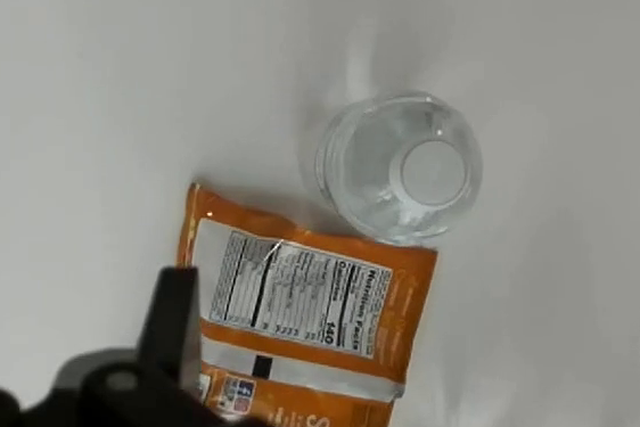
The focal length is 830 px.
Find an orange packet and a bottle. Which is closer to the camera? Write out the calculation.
Orange packet: pixel (323, 301), depth ≈ 47.2 cm
Bottle: pixel (431, 174), depth ≈ 30.3 cm
Comparison: 30.3 < 47.2
Closer: bottle
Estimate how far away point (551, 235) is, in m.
0.500
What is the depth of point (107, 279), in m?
0.486
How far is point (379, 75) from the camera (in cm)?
48.6
